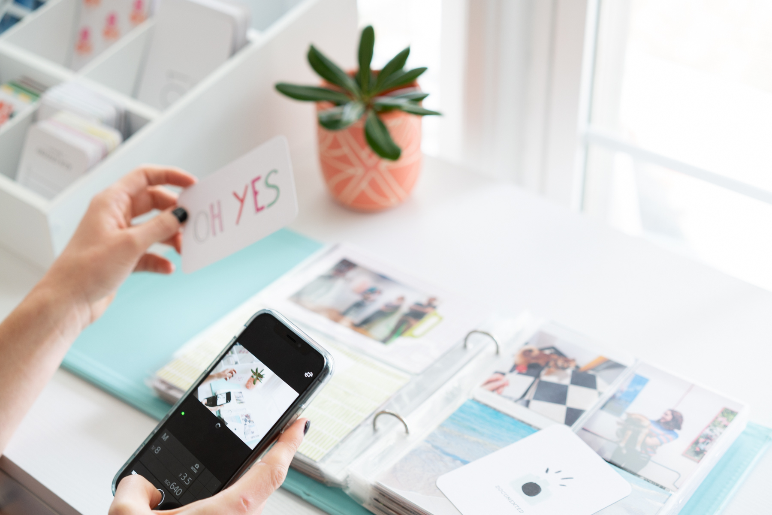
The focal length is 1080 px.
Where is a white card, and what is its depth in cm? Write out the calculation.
Pixel: (238, 205)
Endpoints: (182, 258), (289, 158)
Apparent size = sqrt((289 - 182)^2 + (258 - 158)^2) = 146 px
True size: about 10.4 cm
Depth = focal length * true size / apparent size = 1080 * 10.4 / 146 = 76.9 cm
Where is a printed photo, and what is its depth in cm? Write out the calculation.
Pixel: (374, 308)
Endpoints: (275, 282), (468, 331)
Apparent size = sqrt((468 - 275)^2 + (331 - 282)^2) = 199 px
True size: about 14.9 cm
Depth = focal length * true size / apparent size = 1080 * 14.9 / 199 = 80.9 cm
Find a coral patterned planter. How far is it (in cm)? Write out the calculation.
Pixel: (368, 167)
Endpoints: (324, 176), (420, 150)
Apparent size = sqrt((420 - 324)^2 + (176 - 150)^2) = 99 px
True size: about 8.3 cm
Depth = focal length * true size / apparent size = 1080 * 8.3 / 99 = 90.5 cm
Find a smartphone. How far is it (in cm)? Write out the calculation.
Pixel: (231, 411)
Endpoints: (113, 493), (307, 336)
Apparent size = sqrt((307 - 113)^2 + (493 - 336)^2) = 250 px
True size: about 15.6 cm
Depth = focal length * true size / apparent size = 1080 * 15.6 / 250 = 67.4 cm
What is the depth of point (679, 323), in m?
0.800
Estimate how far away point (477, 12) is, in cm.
105.2
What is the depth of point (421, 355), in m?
0.773
